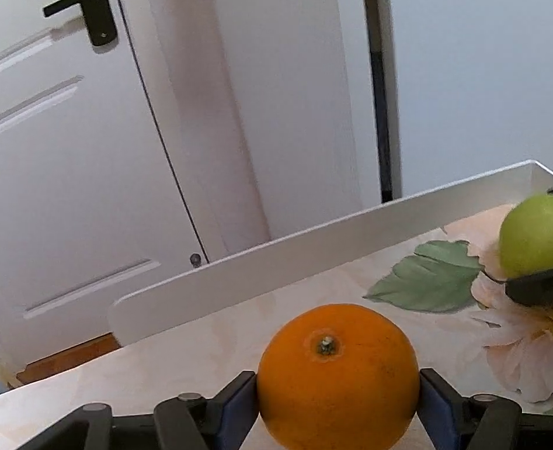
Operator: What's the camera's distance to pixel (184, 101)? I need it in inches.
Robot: around 40.3 inches
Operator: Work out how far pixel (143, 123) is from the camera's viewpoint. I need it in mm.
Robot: around 1023 millimeters
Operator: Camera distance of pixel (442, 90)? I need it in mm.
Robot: around 287 millimeters
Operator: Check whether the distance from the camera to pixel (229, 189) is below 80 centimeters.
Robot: no
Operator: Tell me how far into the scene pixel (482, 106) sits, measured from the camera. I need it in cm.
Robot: around 30.3 centimeters
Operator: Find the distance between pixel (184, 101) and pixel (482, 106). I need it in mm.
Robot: around 842 millimeters
